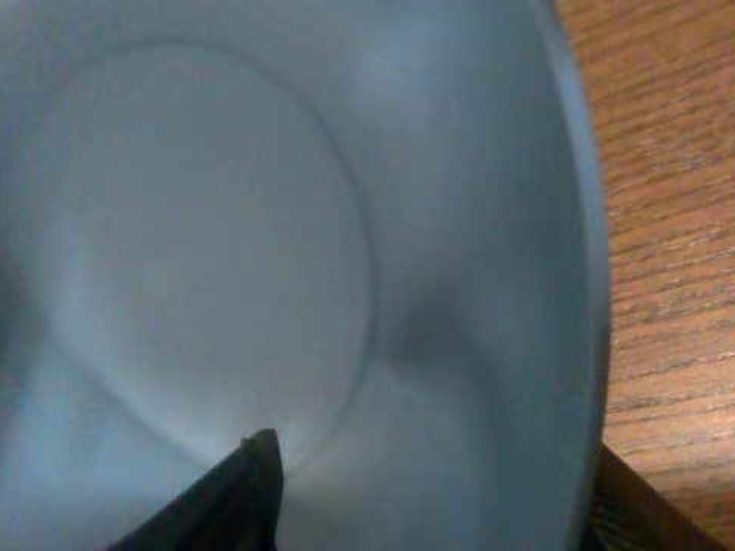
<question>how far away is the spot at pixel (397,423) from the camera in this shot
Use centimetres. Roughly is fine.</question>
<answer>about 11 cm</answer>
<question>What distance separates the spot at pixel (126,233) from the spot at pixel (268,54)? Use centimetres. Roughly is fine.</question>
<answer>about 6 cm</answer>
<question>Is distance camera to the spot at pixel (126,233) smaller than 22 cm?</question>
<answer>yes</answer>
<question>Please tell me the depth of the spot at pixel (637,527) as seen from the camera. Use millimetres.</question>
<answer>about 58 mm</answer>
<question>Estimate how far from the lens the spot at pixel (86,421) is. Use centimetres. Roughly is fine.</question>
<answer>about 14 cm</answer>
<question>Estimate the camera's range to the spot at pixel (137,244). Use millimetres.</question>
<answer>about 132 mm</answer>
